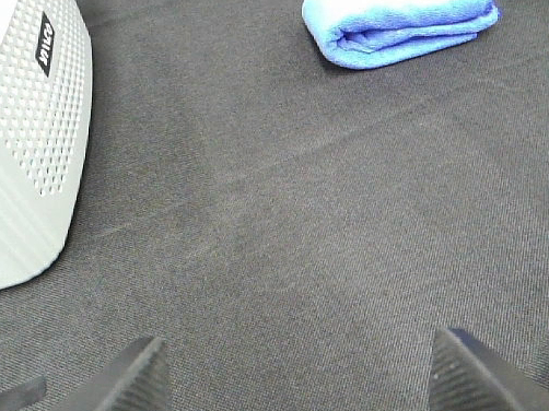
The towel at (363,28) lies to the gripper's right.
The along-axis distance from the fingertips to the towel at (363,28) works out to 42.0 centimeters.
